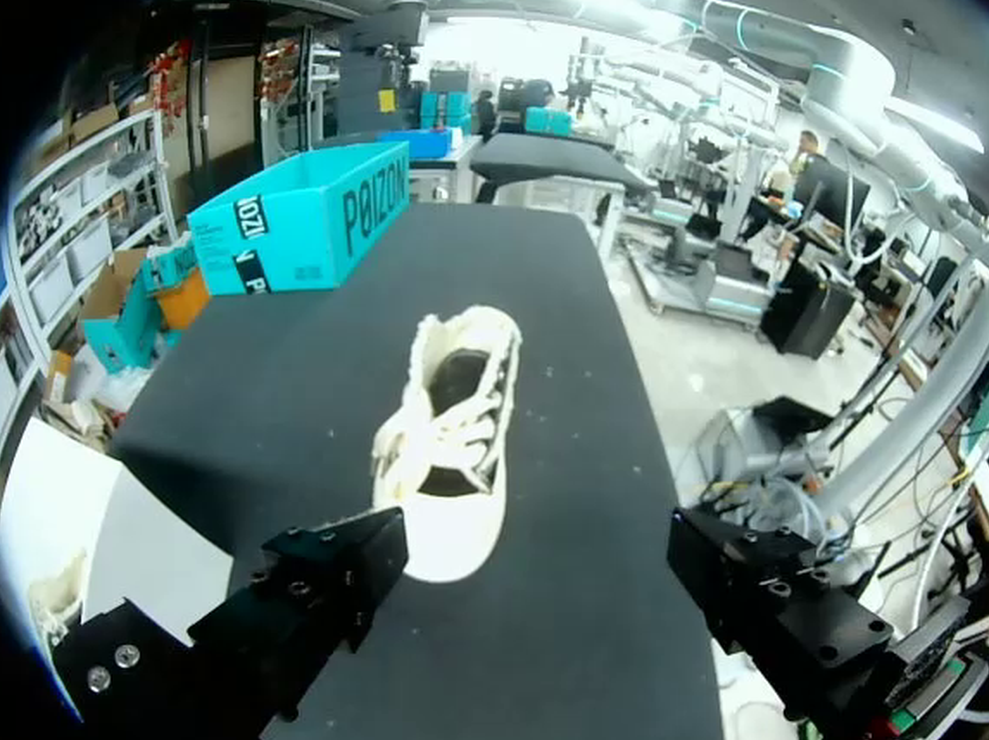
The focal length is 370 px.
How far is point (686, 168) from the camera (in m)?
3.393
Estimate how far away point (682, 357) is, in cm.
173.6
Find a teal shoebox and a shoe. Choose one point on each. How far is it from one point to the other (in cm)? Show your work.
Teal shoebox: pixel (290, 230), depth ~ 37.5 cm
Shoe: pixel (440, 468), depth ~ 22.8 cm
Offset in the image plane ~ 37.4 cm
Depth offset = 37.5 - 22.8 = 14.7 cm
Distance = sqrt(offset in the image plane**2 + depth offset**2) = sqrt(37.4**2 + 14.7**2) = 40.2 cm
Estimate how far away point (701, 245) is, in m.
2.352
